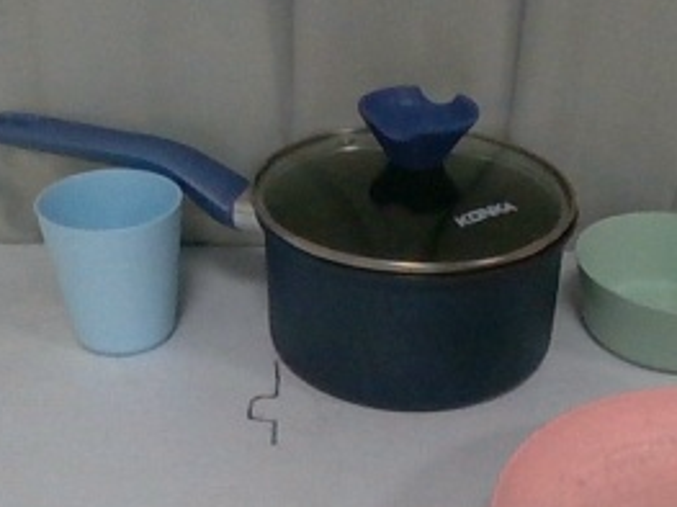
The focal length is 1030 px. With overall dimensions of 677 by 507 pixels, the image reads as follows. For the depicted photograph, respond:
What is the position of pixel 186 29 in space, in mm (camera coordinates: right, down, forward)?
(-84, -123, 577)

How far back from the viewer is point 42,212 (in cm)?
54.3

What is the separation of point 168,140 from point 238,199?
5.6 cm

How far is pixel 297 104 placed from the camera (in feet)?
1.975

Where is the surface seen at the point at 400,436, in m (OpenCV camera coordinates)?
(0.031, 0.091, 0.509)

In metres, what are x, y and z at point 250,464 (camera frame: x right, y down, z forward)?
(-0.042, 0.101, 0.487)

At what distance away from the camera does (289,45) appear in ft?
1.921

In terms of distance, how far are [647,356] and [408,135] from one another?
0.600 feet

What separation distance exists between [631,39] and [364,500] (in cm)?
30.0

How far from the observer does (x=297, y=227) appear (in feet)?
1.652

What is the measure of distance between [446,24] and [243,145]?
13.8 centimetres

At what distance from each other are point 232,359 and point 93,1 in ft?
0.682

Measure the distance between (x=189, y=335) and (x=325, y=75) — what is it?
0.167 meters

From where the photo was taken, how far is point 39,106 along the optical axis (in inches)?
23.84

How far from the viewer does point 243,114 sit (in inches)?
23.88

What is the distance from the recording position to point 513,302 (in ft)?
1.658

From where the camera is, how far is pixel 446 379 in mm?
513

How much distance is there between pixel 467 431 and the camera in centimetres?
51.1
